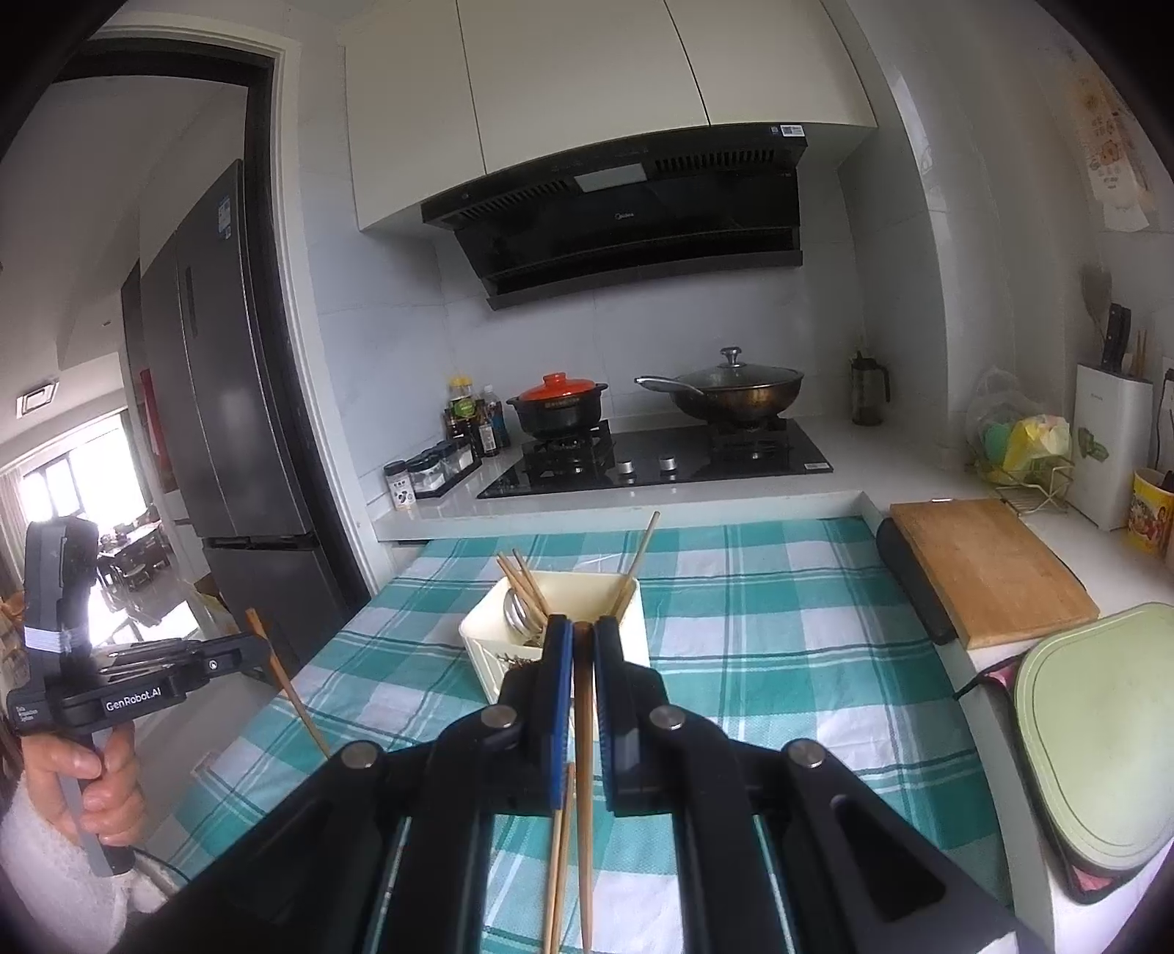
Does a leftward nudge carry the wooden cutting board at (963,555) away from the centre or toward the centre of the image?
toward the centre
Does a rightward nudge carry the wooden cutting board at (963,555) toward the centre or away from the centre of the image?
away from the centre
